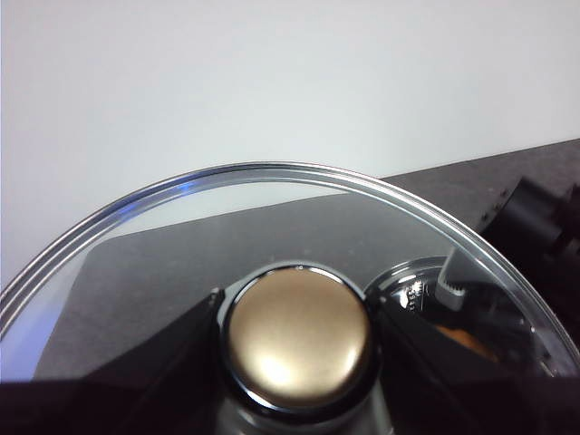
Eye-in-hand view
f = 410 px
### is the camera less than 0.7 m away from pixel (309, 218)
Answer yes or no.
No

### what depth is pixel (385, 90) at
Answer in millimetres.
796 mm

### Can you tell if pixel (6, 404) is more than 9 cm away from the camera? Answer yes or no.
No

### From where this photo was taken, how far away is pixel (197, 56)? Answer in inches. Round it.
28 in

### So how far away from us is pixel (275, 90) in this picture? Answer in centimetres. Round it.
76 cm

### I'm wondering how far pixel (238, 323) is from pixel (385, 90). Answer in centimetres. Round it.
77 cm

